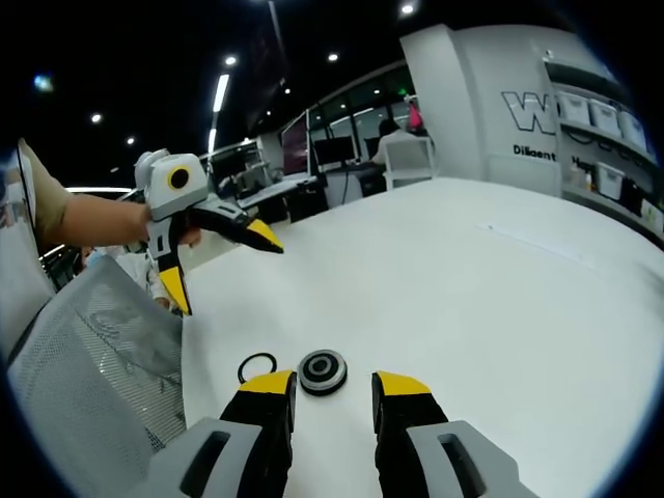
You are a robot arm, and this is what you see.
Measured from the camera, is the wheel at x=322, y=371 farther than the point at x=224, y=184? No.
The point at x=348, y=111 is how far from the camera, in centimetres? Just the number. 330.7
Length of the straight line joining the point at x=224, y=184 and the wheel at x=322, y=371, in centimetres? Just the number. 367.8
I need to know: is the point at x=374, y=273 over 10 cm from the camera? Yes.
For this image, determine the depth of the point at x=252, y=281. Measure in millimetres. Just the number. 374
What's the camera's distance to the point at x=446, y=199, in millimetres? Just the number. 608
